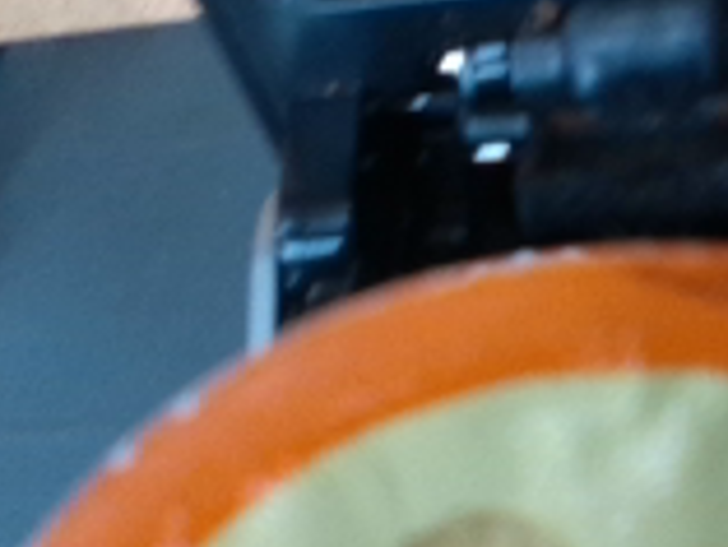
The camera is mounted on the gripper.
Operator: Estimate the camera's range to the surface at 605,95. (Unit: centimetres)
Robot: 18.9 centimetres
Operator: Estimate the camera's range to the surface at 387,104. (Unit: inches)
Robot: 8.2 inches
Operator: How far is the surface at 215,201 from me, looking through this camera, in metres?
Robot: 0.567 metres
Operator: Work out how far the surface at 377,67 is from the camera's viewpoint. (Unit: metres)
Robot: 0.202 metres
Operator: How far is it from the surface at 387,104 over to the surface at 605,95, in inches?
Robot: 1.4 inches
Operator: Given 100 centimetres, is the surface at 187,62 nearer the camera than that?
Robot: yes
